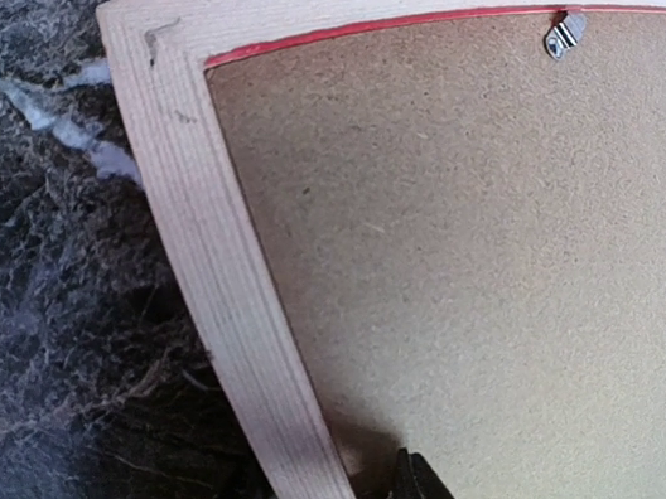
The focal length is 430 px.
Question: Estimate depth: point [588, 125]. In millimeters, please. No need to be exact. Tell me briefly.
Answer: The camera is 116 mm from point [588, 125].

Question: Estimate depth: point [500, 458]. In millimeters, please. No need to be exact. Tell me briefly.
Answer: The camera is 114 mm from point [500, 458].

Question: Estimate depth: point [503, 40]. In millimeters, please. No need to be exact. Tell me briefly.
Answer: The camera is 102 mm from point [503, 40].

Question: Estimate depth: point [430, 69]. In millimeters, please. No need to be exact. Tell me briefly.
Answer: The camera is 97 mm from point [430, 69].

Question: Estimate depth: point [458, 166]. In millimeters, please. No need to be exact. Tell me briefly.
Answer: The camera is 102 mm from point [458, 166].

